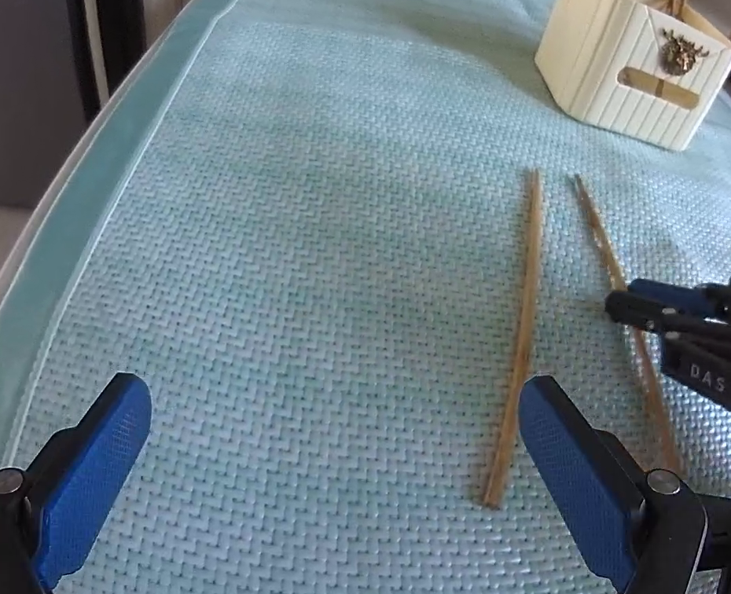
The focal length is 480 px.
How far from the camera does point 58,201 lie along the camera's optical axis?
0.235m

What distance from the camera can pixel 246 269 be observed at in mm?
234

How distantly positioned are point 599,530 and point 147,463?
0.159 m

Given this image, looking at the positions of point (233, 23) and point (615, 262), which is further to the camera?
point (233, 23)

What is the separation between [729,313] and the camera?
21.5 cm

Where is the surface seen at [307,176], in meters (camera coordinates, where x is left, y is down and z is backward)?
(0.034, -0.071, -0.280)

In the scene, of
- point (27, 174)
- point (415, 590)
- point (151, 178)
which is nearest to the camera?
point (415, 590)

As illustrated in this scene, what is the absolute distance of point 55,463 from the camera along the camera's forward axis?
0.073 meters

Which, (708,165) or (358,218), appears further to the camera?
(708,165)

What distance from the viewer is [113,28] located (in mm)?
701

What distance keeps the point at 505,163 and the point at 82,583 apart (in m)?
0.342

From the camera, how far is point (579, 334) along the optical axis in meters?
0.245

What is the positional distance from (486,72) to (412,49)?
7.3 centimetres

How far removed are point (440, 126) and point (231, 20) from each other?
8.99 inches

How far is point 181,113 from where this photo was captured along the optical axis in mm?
298

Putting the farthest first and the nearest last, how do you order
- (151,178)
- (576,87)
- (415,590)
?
(576,87) > (151,178) > (415,590)

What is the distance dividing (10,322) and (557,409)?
0.227m

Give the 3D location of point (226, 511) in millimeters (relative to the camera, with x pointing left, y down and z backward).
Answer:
(50, 82, -165)

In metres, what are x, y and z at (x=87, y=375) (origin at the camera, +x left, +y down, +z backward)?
(0.117, 0.036, -0.181)

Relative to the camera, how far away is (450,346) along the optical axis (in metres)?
0.228

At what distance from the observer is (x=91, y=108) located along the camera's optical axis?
33.57 inches

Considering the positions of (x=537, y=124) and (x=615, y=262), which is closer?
(x=615, y=262)

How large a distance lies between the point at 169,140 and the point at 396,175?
5.79 inches
